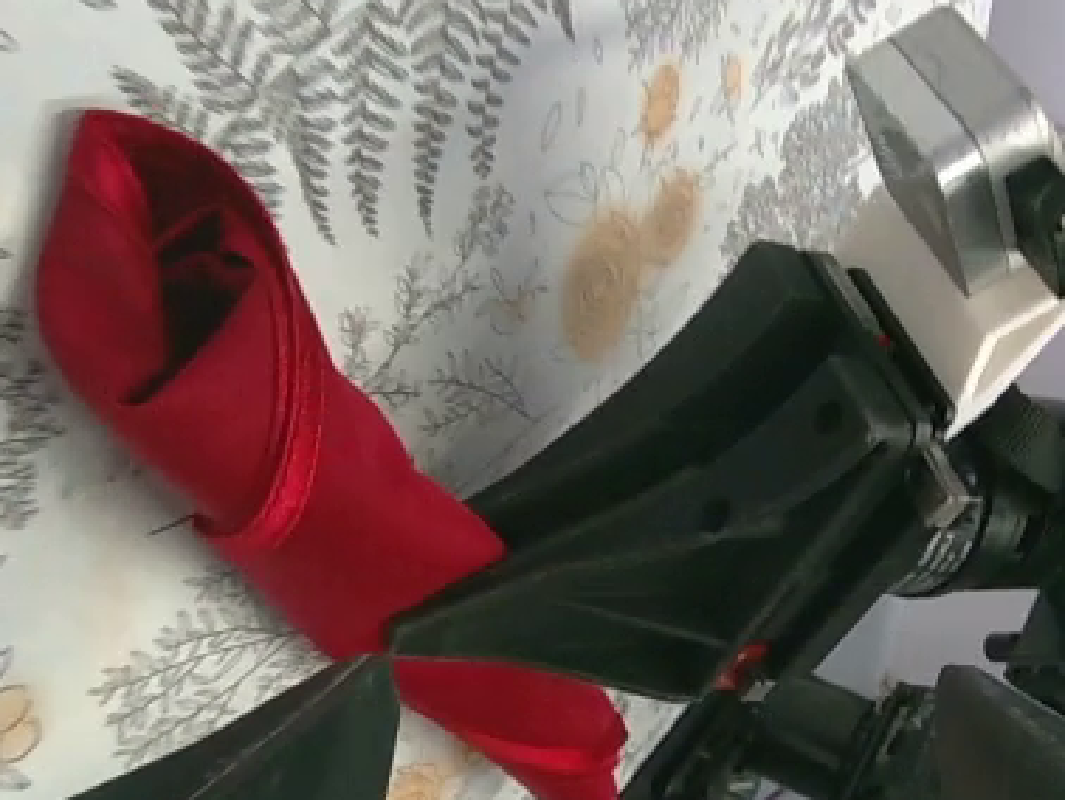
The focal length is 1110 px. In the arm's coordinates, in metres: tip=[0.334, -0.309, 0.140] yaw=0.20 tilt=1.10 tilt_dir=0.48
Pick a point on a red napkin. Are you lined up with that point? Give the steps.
Red napkin: pixel (181, 333)
Going straight down, the gripper lands at: (79, 465)
Gap right in the picture: about 0.014 m
Gap up in the picture: about 0.024 m
Picture right, in the arm's axes = (cos(yaw), sin(yaw)) = (cos(0.20), sin(0.20)) = (0.980, 0.199)
Picture up, in the arm's axes = (-sin(yaw), cos(yaw)) = (-0.199, 0.980)
Move = gap right * picture right + gap up * picture up = 0.014 * (0.980, 0.199) + 0.024 * (-0.199, 0.980) = (0.009, 0.026) m
New position = tip + move = (0.334, -0.309) + (0.009, 0.026) = (0.343, -0.283) m
Length of the move = sqrt(0.009^2 + 0.026^2) = 0.028 m
Lined up (within 0.02 m)? 0.028 >= 0.02, so no
